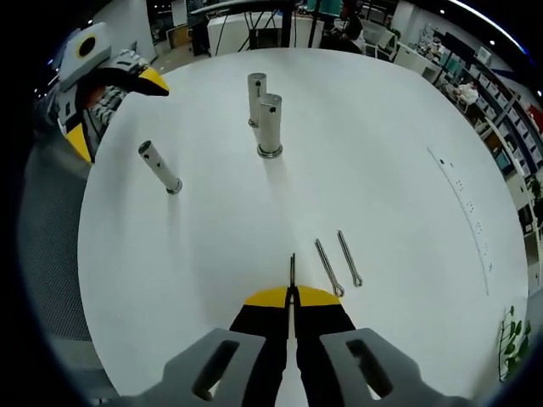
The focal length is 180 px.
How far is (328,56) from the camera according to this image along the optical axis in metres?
0.357

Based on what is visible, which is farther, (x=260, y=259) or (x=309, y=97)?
(x=309, y=97)

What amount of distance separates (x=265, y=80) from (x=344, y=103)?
155 millimetres

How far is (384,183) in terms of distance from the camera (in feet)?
0.588

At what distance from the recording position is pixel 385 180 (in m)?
0.181

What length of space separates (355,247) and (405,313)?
0.091 meters

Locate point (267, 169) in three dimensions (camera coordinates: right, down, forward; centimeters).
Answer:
(-1.5, -3.8, 17.5)

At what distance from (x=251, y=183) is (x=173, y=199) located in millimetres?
81

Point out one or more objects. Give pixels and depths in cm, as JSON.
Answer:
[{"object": "thin cotter pin", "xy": [292, 270], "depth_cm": 13.6}]

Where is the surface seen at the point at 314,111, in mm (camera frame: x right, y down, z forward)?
(44, -133, 222)

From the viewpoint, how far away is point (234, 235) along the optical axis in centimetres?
14.6

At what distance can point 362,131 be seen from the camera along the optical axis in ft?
0.699

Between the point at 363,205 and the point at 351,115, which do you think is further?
the point at 351,115

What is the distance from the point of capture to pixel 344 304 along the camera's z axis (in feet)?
0.415

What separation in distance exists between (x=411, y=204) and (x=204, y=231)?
220 millimetres

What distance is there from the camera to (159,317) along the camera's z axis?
0.108 meters

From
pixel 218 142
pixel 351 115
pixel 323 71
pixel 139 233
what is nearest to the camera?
pixel 139 233

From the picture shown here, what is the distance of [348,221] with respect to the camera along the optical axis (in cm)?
15.7
